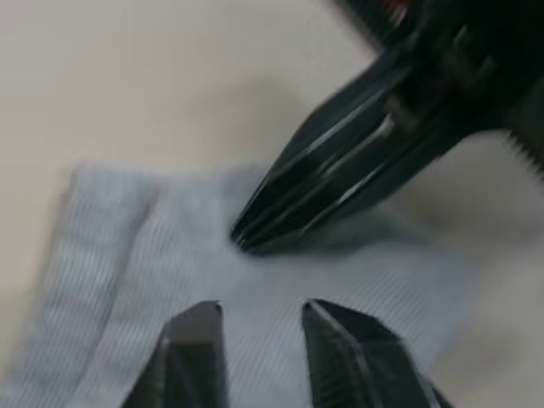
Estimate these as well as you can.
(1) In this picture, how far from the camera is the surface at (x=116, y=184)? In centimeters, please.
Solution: 16.1 cm
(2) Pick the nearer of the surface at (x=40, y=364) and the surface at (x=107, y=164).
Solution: The surface at (x=40, y=364)
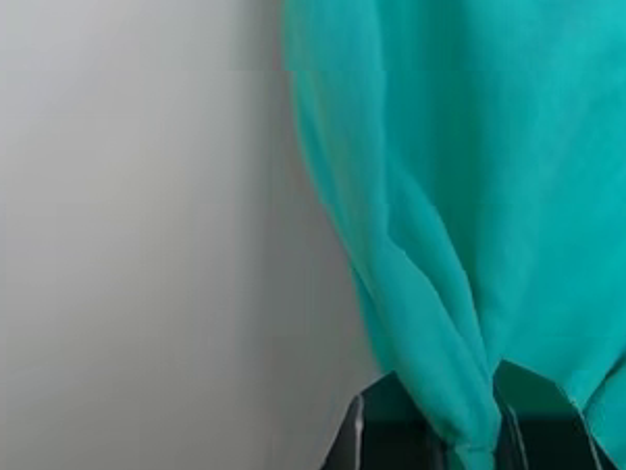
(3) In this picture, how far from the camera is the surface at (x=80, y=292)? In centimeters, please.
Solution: 10.9 cm
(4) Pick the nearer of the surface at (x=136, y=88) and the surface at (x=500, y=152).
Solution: The surface at (x=500, y=152)
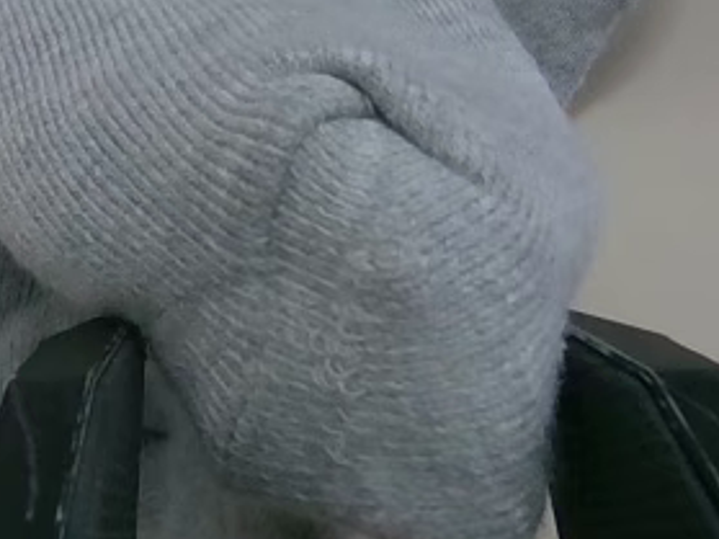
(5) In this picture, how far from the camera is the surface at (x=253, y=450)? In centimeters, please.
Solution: 8.3 cm
